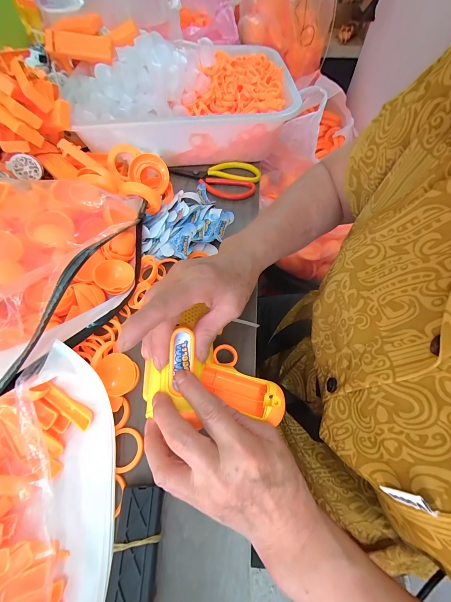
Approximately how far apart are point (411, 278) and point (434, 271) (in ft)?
0.043

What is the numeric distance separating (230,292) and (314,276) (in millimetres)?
477

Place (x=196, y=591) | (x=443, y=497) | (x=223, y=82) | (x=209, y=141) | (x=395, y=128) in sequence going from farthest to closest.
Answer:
(x=223, y=82), (x=209, y=141), (x=395, y=128), (x=196, y=591), (x=443, y=497)

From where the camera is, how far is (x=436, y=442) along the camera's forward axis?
0.130 meters

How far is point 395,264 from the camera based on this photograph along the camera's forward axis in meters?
0.168

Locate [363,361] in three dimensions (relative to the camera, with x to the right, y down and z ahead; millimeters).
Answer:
(98, 43, 178)

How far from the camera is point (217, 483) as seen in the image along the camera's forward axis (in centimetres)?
15.5

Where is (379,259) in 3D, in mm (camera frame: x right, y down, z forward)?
(111, -30, 179)

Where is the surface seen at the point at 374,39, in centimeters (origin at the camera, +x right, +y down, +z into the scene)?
(36.5, -64.1, 61.2)

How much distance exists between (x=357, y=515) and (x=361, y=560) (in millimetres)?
108

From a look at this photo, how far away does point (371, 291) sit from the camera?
17.9cm

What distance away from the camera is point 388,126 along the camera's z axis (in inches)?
8.54

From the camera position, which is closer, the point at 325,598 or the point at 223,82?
the point at 325,598

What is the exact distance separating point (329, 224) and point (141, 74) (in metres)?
0.407

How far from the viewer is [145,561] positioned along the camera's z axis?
175 millimetres

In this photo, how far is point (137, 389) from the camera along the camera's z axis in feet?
0.825

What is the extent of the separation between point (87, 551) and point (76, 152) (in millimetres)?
443

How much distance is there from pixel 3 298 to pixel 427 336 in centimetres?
29.4

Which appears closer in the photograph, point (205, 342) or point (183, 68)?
point (205, 342)

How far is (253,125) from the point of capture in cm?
37.1

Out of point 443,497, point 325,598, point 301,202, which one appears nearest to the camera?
point 443,497

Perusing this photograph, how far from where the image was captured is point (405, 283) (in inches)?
6.37

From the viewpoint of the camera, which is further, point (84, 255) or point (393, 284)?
point (84, 255)
